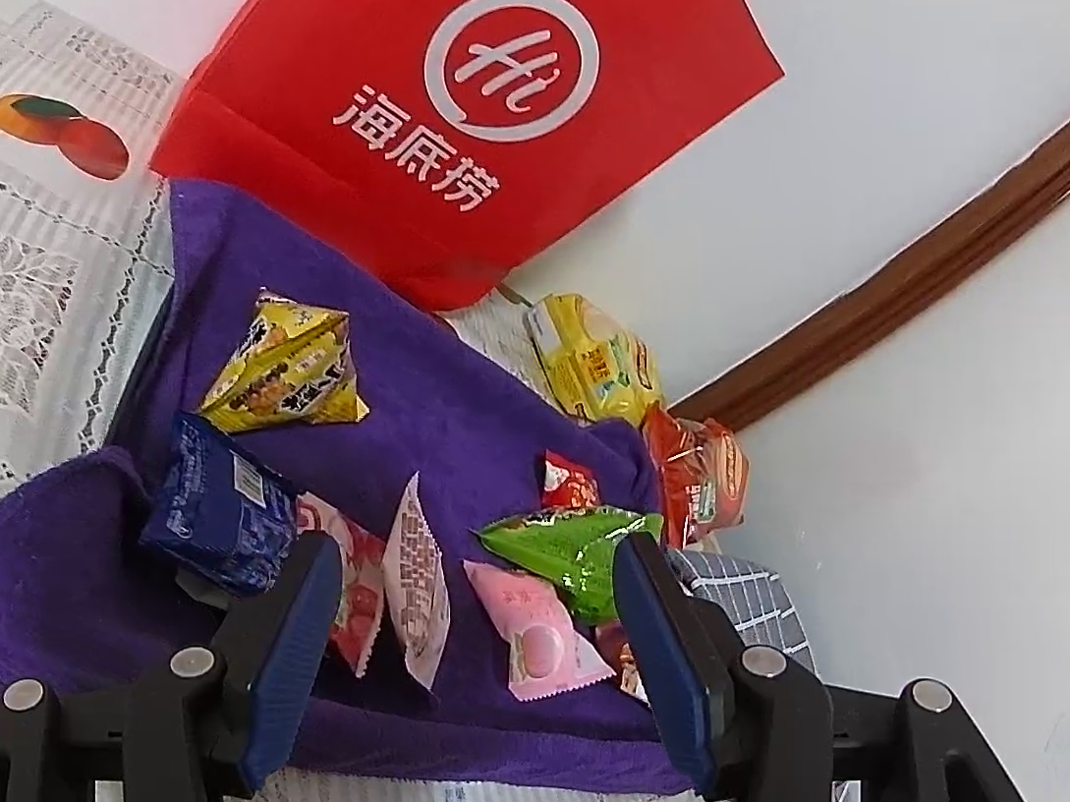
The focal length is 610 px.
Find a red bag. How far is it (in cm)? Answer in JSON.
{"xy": [506, 24], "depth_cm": 23.5}
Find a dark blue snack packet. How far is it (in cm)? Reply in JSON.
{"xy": [222, 516], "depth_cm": 15.0}
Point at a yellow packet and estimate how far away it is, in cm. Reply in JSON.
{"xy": [293, 370], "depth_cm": 19.5}
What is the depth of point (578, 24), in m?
0.24
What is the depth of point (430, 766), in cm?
16.8
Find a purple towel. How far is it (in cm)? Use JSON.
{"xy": [47, 592], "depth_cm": 10.4}
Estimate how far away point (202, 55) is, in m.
0.32
